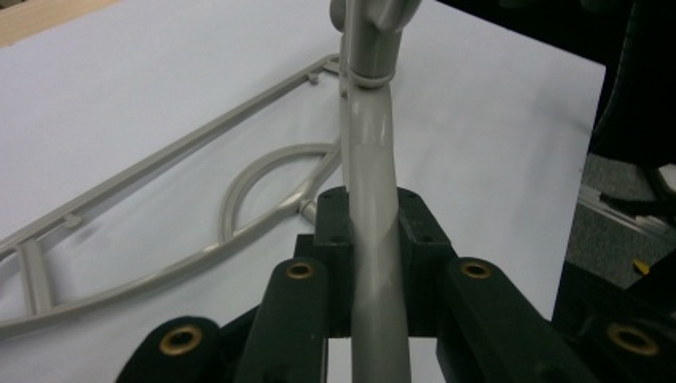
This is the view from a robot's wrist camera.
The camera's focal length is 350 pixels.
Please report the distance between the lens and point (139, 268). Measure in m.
0.217 m.
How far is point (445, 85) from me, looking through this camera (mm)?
373 mm.
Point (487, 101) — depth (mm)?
368 mm.
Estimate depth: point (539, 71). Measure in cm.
41.8 cm.
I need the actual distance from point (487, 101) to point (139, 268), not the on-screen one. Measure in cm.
35.3 cm.
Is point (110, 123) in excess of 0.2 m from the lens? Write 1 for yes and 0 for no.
1
